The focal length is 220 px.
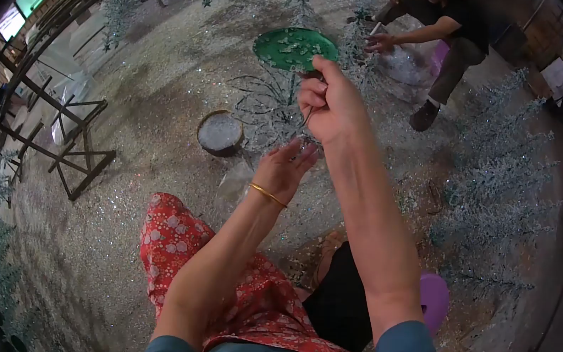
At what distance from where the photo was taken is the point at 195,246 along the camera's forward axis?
351 millimetres

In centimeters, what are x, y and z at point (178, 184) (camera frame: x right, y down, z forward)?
(-41.7, 2.9, 81.2)

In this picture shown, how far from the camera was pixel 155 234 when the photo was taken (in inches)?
12.59

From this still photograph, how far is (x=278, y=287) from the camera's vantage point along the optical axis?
15.05 inches

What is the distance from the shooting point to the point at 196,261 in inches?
10.66

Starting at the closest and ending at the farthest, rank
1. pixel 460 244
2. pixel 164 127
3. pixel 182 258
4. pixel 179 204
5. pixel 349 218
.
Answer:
pixel 349 218
pixel 182 258
pixel 179 204
pixel 460 244
pixel 164 127

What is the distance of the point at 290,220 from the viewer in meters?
0.77

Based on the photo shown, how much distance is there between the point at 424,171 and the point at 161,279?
99.8 cm

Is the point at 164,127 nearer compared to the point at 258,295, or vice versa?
the point at 258,295

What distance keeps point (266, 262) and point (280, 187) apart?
13.64 inches

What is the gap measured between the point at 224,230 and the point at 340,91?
0.23 metres

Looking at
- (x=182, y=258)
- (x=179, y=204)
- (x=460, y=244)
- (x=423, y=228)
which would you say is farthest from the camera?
(x=423, y=228)

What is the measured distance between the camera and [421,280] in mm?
464

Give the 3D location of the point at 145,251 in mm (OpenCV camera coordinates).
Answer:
(-245, 130, 316)

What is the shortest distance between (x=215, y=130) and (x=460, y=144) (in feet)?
3.78

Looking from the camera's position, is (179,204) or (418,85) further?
(418,85)

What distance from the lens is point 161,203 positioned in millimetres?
344

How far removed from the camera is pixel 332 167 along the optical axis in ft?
0.73

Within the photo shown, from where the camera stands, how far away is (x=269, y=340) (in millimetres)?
211

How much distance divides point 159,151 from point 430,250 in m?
1.24

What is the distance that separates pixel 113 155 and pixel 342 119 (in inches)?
43.04

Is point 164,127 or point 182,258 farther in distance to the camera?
point 164,127

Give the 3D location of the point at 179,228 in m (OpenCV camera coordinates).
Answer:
(-0.178, 0.088, 0.342)
